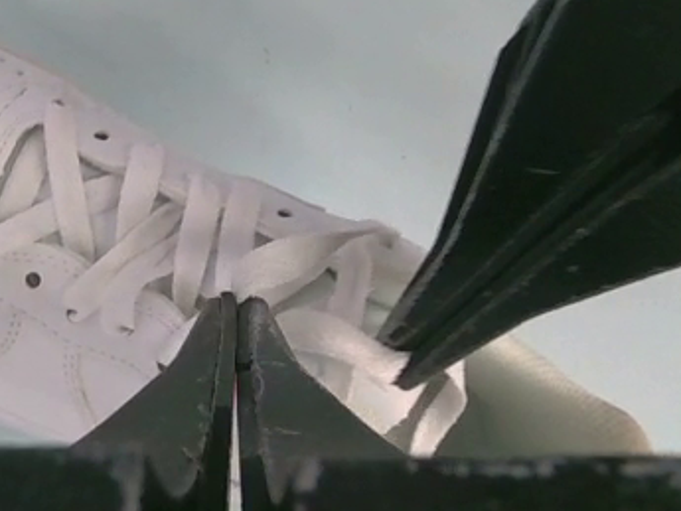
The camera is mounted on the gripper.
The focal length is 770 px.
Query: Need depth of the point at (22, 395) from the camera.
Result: roughly 7.9 inches
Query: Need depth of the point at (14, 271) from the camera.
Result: roughly 7.1 inches
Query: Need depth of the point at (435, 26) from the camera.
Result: roughly 13.6 inches
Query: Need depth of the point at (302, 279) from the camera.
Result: roughly 7.2 inches
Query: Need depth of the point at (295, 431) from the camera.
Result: roughly 3.4 inches
